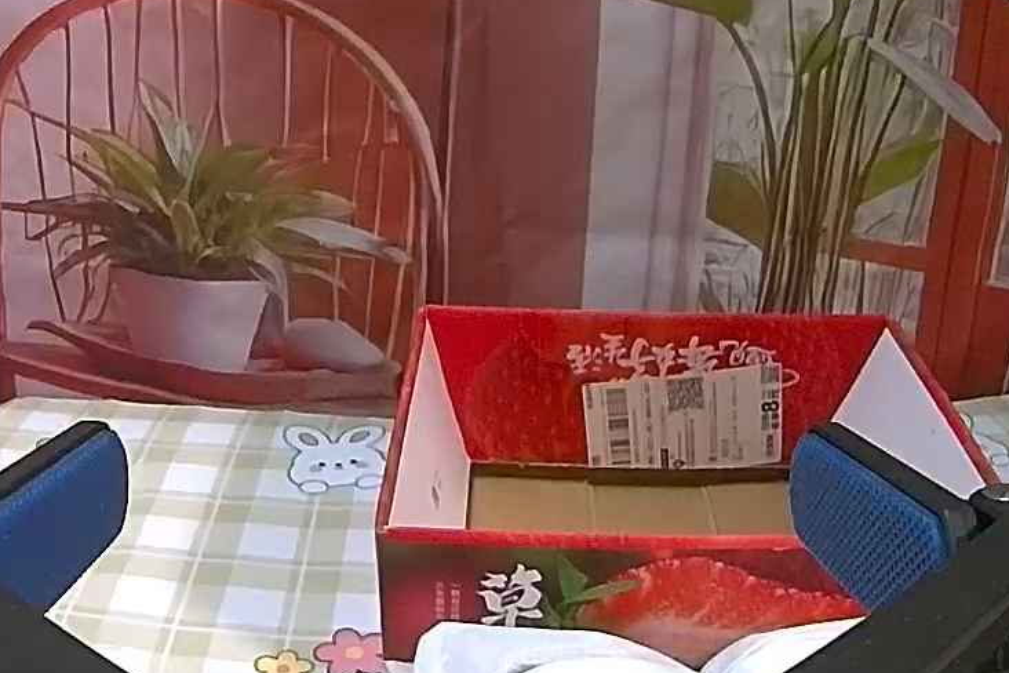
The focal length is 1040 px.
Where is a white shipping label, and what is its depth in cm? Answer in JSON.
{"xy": [716, 417], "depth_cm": 64.4}
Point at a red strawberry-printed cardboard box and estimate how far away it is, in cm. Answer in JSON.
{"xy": [554, 486], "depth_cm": 66.0}
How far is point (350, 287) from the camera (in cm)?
83.4
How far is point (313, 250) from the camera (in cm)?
82.7
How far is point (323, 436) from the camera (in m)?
0.731
